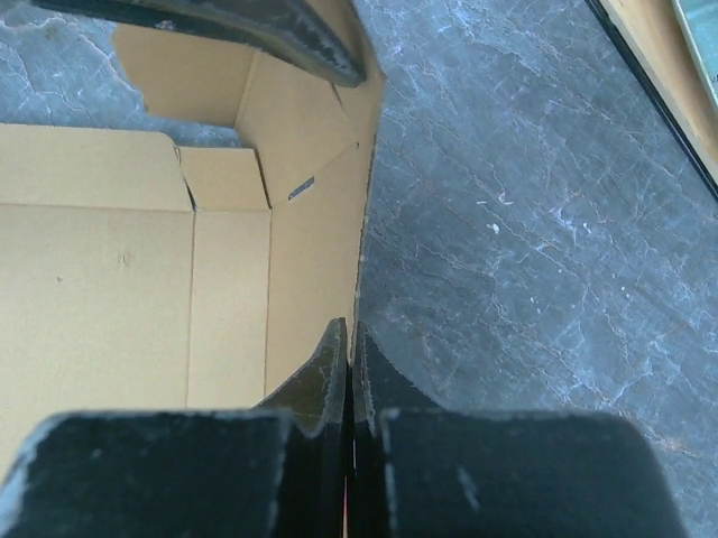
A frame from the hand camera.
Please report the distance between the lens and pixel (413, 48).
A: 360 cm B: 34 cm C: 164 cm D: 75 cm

B

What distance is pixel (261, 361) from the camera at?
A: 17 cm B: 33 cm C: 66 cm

B

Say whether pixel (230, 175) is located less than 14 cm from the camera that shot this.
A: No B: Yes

A

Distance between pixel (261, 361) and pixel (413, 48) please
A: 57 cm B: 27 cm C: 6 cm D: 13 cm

B

